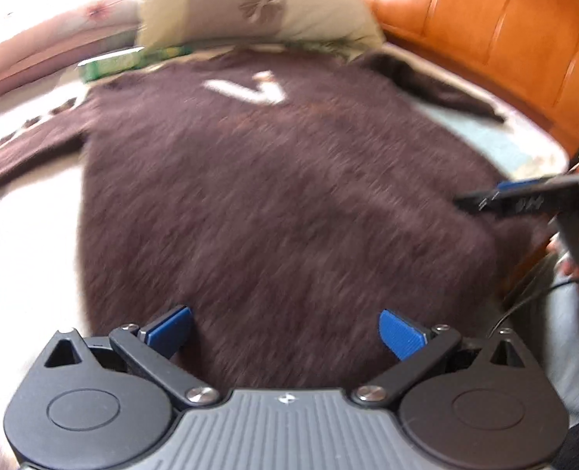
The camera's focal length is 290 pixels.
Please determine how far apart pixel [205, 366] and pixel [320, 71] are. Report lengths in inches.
17.7 in.
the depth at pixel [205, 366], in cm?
12.6 cm.
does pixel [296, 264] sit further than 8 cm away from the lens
Yes.
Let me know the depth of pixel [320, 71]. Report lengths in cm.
41.7 cm.
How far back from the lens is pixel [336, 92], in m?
0.356 m.
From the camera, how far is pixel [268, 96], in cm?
32.9 cm.
